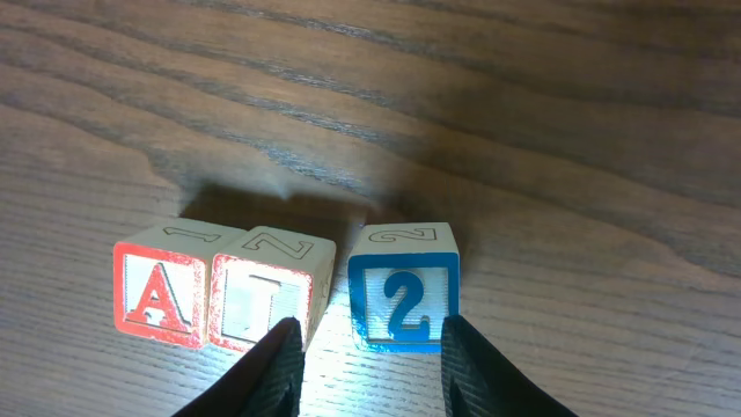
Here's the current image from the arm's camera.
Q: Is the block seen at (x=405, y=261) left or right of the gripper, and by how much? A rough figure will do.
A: 1 cm right
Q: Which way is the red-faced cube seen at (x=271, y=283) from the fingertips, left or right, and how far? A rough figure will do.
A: 3 cm left
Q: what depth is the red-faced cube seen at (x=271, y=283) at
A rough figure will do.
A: ~10 cm
